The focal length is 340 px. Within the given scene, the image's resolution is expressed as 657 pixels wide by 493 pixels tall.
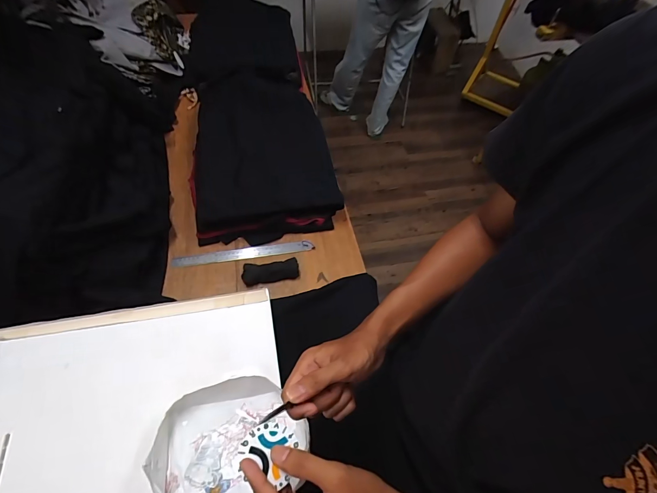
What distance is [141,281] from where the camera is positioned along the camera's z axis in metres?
0.78

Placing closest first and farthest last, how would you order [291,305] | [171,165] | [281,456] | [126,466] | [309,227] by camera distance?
[281,456] → [126,466] → [291,305] → [309,227] → [171,165]

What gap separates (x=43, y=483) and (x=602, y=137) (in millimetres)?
709

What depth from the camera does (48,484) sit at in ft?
1.47

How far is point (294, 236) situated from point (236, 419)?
1.518 feet

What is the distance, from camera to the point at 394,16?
1.74m

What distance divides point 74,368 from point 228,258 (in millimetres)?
371

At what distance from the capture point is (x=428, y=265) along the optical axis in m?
0.45

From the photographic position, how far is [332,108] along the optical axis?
2.37 metres

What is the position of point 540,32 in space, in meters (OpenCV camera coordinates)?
(0.977, -0.983, 1.558)

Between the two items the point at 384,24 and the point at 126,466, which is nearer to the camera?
the point at 126,466

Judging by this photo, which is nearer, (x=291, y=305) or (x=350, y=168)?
(x=291, y=305)

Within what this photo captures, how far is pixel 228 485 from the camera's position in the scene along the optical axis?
1.471 ft

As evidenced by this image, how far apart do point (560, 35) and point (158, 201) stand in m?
1.79

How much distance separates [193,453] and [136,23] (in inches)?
47.07

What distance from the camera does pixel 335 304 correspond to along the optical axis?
0.77m

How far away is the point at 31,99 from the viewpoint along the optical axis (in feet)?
2.11

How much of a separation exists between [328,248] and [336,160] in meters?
1.31

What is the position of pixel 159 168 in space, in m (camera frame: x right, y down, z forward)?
(-0.439, -0.204, 0.909)

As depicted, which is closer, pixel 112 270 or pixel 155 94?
pixel 112 270

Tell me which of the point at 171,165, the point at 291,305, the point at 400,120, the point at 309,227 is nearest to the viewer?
the point at 291,305

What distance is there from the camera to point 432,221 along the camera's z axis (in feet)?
6.34

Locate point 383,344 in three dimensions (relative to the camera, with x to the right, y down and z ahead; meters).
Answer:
(0.068, 0.119, 0.414)
